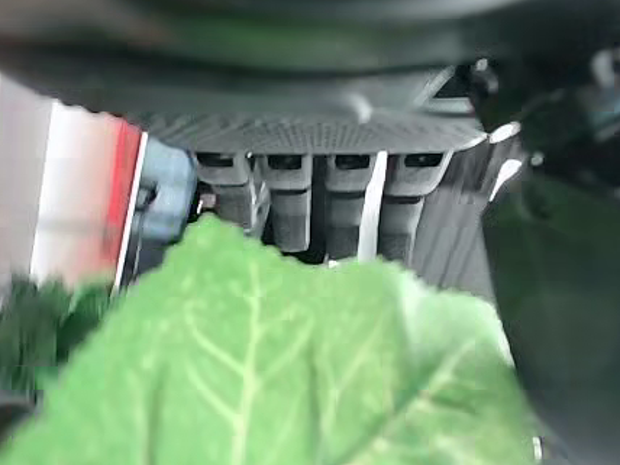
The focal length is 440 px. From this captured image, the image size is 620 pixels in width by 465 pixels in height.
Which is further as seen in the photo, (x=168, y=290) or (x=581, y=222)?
(x=168, y=290)

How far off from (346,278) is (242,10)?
0.226 feet

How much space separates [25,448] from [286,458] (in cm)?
5.9

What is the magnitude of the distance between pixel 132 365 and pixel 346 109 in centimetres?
6.3

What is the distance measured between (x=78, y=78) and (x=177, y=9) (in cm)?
2.1

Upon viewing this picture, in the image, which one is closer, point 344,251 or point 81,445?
point 81,445

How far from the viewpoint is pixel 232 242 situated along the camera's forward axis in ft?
0.407

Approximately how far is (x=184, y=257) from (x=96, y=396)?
0.048 metres

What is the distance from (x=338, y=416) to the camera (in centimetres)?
8.1

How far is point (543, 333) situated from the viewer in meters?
0.076

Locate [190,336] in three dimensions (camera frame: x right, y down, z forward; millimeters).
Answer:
(-29, 25, 105)

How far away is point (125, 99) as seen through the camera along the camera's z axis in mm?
70

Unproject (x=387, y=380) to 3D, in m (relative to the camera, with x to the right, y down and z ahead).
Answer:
(0.015, 0.029, 0.083)

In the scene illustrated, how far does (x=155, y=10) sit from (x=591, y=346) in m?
0.078

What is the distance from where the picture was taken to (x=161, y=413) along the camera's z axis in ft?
0.247

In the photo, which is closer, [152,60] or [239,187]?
[152,60]

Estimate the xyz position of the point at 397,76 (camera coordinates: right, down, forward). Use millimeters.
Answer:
(12, -21, 63)

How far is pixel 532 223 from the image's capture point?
0.234 ft

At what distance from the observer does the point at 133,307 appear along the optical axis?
0.359ft

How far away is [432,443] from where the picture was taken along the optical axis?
77 mm

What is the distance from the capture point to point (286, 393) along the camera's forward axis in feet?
0.279

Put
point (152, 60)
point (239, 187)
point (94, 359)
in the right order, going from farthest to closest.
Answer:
1. point (239, 187)
2. point (94, 359)
3. point (152, 60)

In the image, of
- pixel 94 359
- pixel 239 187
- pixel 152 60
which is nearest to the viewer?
pixel 152 60
